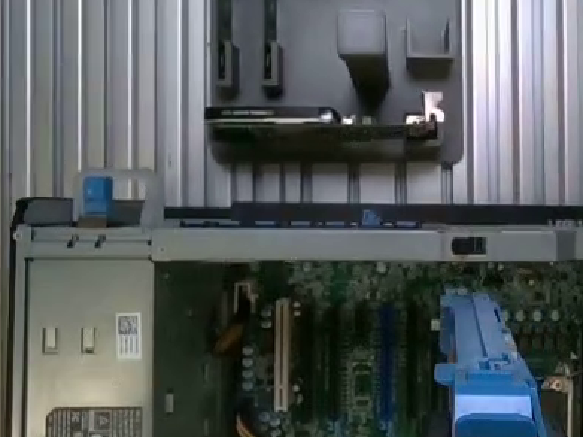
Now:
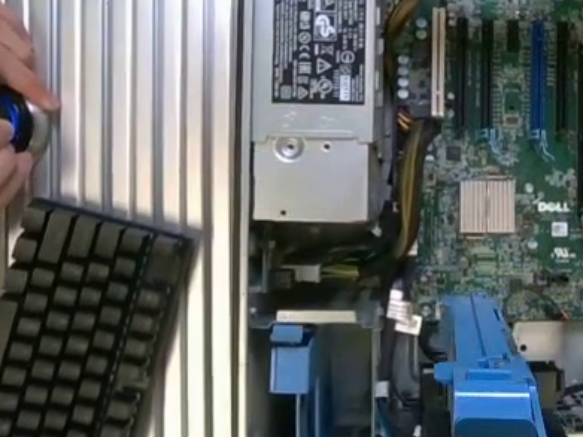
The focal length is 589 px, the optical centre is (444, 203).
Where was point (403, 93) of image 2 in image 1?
[248, 385]
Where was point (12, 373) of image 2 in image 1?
out of view
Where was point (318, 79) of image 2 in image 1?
out of view
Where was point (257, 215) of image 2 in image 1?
out of view
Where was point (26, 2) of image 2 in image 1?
out of view
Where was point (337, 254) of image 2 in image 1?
out of view
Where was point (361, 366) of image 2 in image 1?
out of view
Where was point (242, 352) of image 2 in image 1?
out of view
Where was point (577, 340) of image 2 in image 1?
out of view
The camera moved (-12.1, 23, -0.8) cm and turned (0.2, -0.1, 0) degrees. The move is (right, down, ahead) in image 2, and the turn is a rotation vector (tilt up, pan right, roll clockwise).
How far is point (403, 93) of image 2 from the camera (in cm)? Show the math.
In image 1: (248, 385)
Lens distortion: small
Without the rotation = (248, 385) rotated by (-0.2, 0.1, 0) degrees = (249, 387)
Shift in y = 387 - 93 = 294 px
Pixels from centre = 387 - 203 = 184 px
Depth = (focal length * move down - pixels from centre * move ahead) / shift = (589 * 23 - 184 * (-0.8)) / 294 = (13547 - (-147.2)) / 294 = 13694.2 / 294 = 46.6 cm
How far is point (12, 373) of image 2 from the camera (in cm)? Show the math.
In image 1: out of view, so can't triangulate
Depth ~ 43.9 cm
